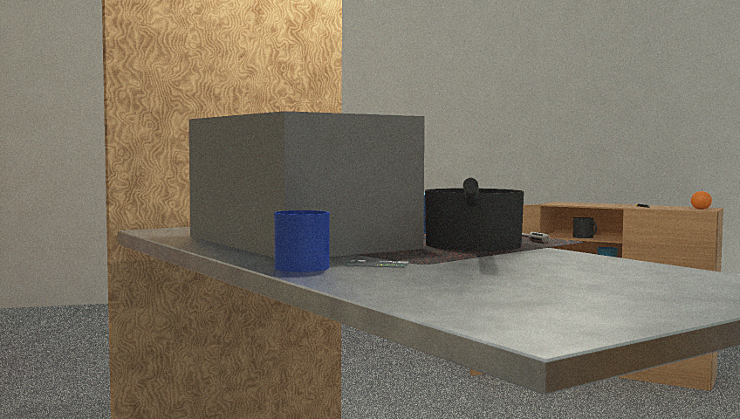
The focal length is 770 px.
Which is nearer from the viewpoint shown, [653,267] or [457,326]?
[457,326]

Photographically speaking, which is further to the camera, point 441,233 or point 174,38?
point 174,38

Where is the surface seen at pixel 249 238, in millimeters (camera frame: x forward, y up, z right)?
(1235, -47, -195)

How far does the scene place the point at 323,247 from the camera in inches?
41.34

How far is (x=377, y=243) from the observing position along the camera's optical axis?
1.228 m

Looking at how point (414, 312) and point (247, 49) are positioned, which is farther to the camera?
point (247, 49)

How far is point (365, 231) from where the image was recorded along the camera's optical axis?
3.980 ft

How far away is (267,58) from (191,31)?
7.25 inches

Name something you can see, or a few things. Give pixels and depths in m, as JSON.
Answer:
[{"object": "pot", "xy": [474, 218], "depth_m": 1.248}, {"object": "mug", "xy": [301, 240], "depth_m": 1.033}, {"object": "card", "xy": [377, 264], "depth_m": 1.101}]

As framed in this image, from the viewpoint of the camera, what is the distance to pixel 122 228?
1578mm

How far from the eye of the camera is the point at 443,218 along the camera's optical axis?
1271mm

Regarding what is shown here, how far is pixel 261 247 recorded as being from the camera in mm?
1199

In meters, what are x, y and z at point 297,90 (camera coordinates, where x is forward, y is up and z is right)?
(1.786, 0.277, -0.170)

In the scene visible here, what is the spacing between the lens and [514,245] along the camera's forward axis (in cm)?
128.0

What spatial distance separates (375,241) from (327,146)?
17.5 cm

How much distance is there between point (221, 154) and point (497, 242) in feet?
1.611

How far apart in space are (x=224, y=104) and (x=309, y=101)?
8.45 inches

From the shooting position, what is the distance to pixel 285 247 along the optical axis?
103.9 cm
